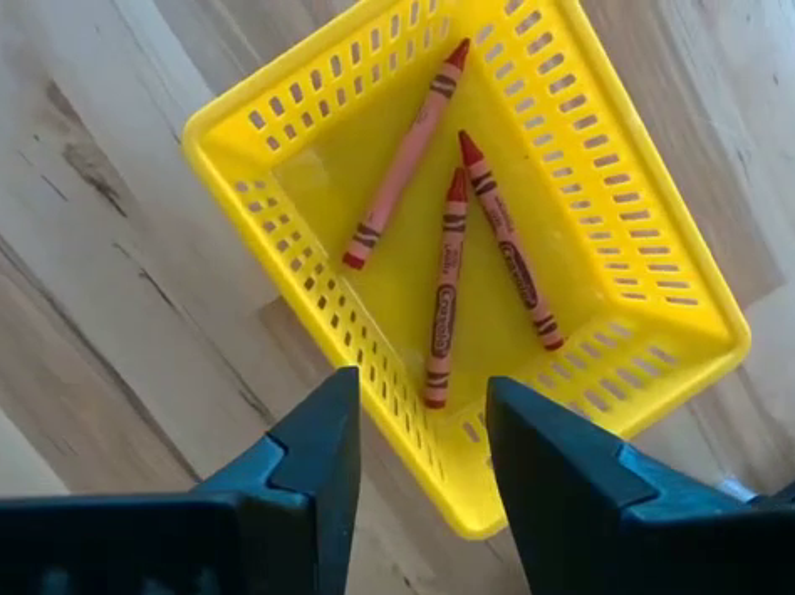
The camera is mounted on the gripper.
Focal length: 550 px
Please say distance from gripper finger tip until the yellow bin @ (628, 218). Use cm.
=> 11
